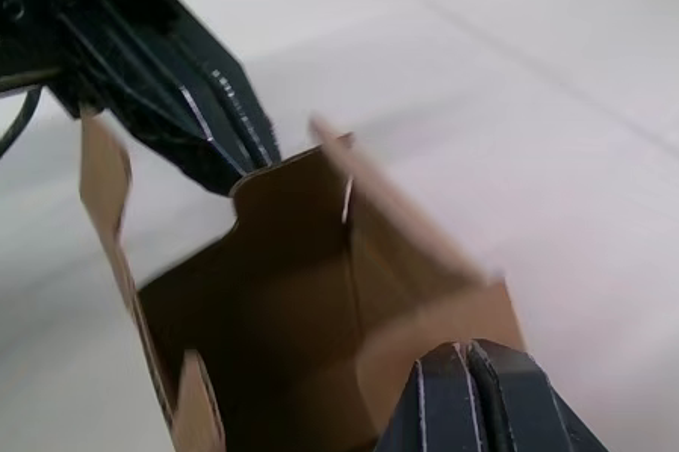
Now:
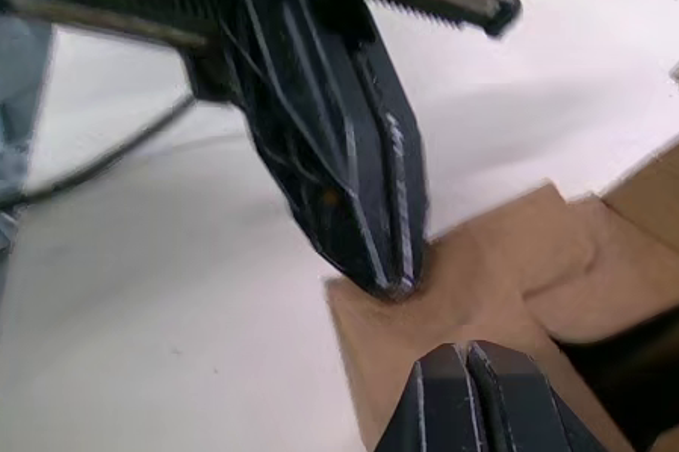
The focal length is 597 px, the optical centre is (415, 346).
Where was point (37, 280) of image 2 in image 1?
out of view
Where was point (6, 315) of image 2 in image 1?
out of view
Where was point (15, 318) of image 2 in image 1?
out of view
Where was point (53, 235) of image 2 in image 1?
out of view
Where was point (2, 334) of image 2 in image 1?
out of view
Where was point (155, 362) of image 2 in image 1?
out of view
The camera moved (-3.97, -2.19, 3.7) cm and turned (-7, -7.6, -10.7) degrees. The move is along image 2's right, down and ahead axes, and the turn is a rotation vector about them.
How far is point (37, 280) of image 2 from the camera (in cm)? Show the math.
Same point in image 1: out of view, so can't triangulate
Depth ≈ 22.3 cm
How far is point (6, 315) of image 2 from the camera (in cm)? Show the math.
Same point in image 1: out of view, so can't triangulate
Depth ≈ 21.5 cm
